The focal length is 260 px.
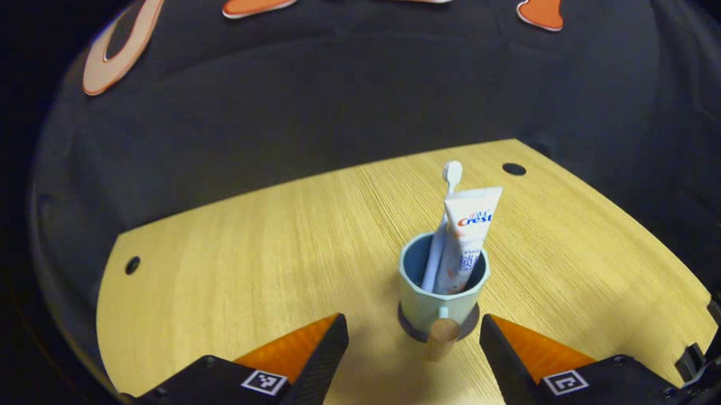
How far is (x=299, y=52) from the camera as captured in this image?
342mm

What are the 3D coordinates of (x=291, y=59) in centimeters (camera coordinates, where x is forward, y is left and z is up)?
(34.8, 12.5, 26.1)

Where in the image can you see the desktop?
(232, 255)

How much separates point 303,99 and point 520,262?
1.503 ft

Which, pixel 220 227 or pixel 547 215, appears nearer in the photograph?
pixel 547 215

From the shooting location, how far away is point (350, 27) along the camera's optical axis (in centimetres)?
32.0

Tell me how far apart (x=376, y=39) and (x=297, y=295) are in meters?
0.468

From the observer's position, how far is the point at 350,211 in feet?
1.502

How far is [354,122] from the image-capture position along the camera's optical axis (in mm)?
457

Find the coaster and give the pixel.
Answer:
(405, 326)

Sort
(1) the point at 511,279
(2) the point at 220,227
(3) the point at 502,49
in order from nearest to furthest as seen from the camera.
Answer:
(1) the point at 511,279 < (3) the point at 502,49 < (2) the point at 220,227

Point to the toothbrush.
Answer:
[443,224]

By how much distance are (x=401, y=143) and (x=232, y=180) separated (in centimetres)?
36.0

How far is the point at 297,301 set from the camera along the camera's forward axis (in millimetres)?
341

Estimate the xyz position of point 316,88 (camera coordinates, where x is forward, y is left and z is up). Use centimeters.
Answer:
(39.5, 8.2, 21.8)

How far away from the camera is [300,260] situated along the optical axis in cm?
39.8

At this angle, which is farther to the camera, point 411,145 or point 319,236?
point 411,145

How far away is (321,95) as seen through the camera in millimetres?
406

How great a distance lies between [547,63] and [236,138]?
642 millimetres

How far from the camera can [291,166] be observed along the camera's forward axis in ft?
1.646
